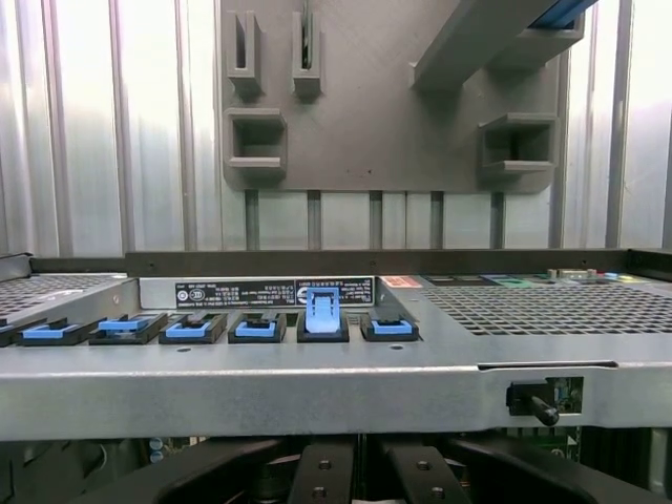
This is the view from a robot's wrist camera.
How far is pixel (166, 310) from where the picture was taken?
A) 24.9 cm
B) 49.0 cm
A)
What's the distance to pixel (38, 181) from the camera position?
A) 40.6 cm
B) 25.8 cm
B)
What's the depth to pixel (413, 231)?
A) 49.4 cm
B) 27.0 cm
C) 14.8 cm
B)
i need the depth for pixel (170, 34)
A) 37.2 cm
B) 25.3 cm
B)
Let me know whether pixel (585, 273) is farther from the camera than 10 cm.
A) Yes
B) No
A)
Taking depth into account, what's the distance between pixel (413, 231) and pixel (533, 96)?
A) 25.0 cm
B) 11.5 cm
B)
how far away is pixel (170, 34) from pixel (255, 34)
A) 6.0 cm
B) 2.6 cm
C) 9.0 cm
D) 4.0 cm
A)
